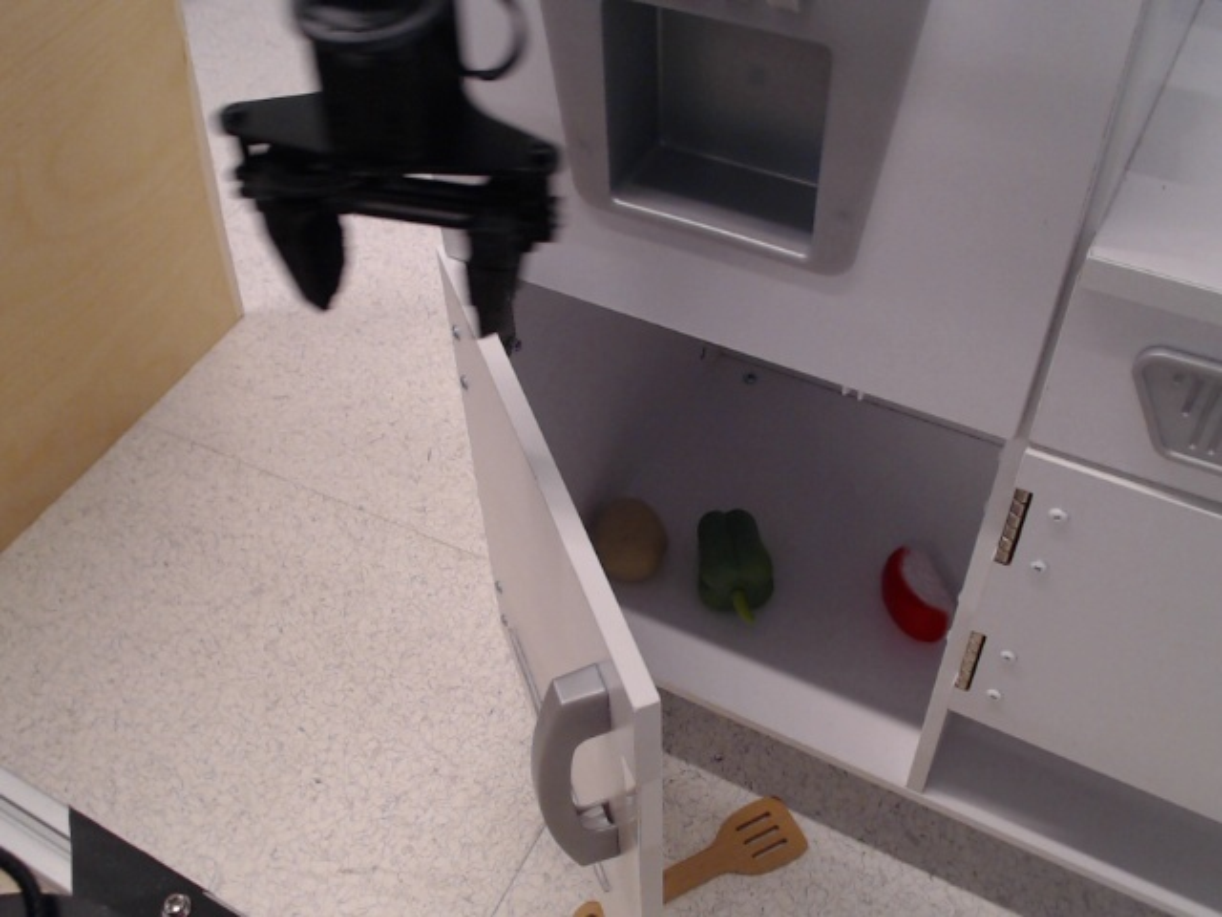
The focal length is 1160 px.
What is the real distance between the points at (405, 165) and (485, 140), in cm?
2.5
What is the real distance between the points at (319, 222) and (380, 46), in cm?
9.1
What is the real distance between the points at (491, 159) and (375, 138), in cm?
3.3
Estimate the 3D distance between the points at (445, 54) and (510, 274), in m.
0.066
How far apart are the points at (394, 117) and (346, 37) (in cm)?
3.1
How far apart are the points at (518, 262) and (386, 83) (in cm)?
6.8
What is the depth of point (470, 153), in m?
0.337
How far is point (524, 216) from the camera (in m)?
0.350
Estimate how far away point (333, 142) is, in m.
0.334
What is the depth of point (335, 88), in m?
0.319
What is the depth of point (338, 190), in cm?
35.6
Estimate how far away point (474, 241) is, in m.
0.349
